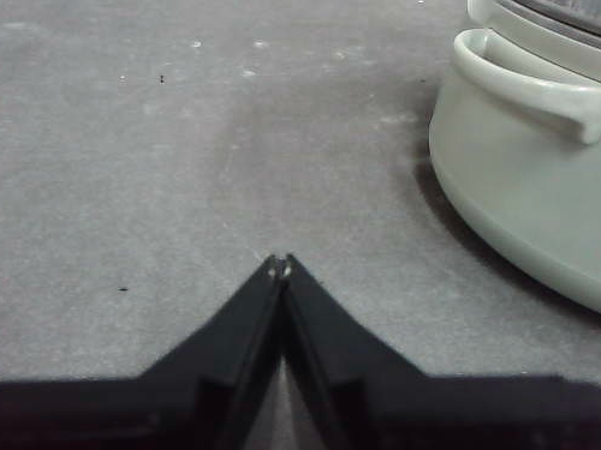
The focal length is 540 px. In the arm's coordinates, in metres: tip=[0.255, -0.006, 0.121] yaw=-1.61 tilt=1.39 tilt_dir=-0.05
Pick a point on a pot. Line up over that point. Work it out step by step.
Pot: at (549, 163)
Spot straight below the gripper: below the picture
Error right in the picture ≈ 0.117 m
Error up in the picture ≈ 0.101 m
Picture right, in the arm's axes = (cos(yaw), sin(yaw)) = (cos(-1.61), sin(-1.61)) = (-0.039, -0.999)
Picture up, in the arm's axes = (-sin(yaw), cos(yaw)) = (0.999, -0.039)
Move = error right * picture right + error up * picture up = 0.117 * (-0.039, -0.999) + 0.101 * (0.999, -0.039) = (0.096, -0.121) m
New position = tip + move = (0.255, -0.006) + (0.096, -0.121) = (0.351, -0.127) m
Distance to move = sqrt(0.096^2 + (-0.121)^2) = 0.154 m
Already lined up (within 0.02 m)? 0.154 >= 0.02, so no
